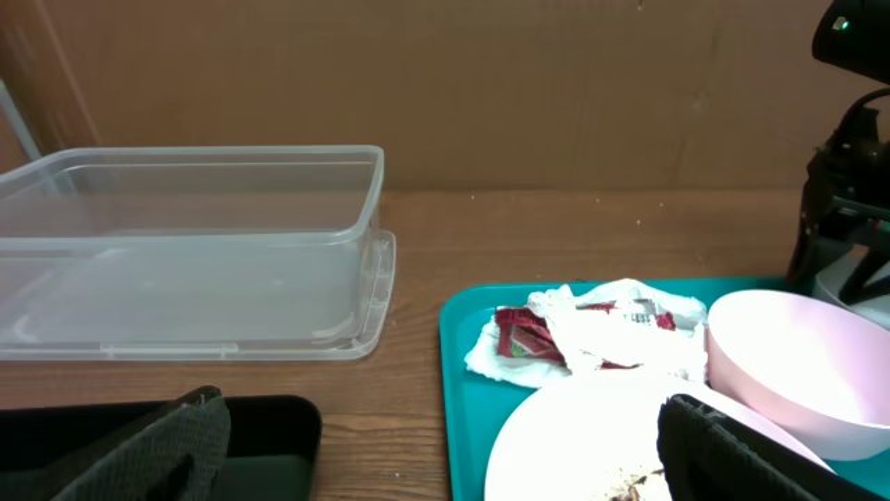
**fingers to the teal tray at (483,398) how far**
21.9 centimeters

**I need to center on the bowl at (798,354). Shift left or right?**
Right

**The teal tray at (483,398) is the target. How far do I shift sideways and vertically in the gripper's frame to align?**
2.5 centimeters to the right; 14.9 centimeters down

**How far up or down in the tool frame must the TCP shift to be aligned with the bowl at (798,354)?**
13.5 centimeters down

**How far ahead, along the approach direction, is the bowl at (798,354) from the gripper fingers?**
18.6 centimeters

